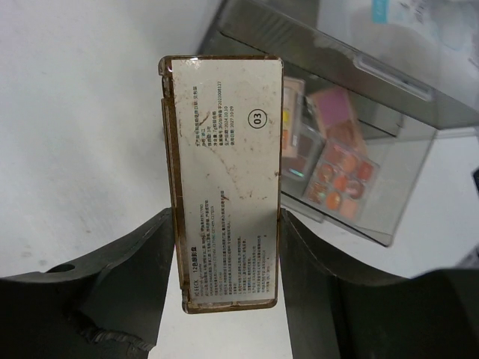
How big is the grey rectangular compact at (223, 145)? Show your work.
Actual span: about 12.2 cm
Edge pixels: (220, 56), (230, 310)
Apparent span = sqrt((230 - 220)^2 + (310 - 56)^2) = 254 px
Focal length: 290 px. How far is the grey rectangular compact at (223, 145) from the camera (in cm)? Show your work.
Distance from the camera = focal length * actual span / apparent span = 290 * 12.2 / 254 = 13.9 cm
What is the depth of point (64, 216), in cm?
27.8
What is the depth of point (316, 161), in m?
0.287
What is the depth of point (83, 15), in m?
0.274
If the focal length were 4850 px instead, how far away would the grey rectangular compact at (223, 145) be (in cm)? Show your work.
Distance from the camera = focal length * actual span / apparent span = 4850 * 12.2 / 254 = 233.0 cm
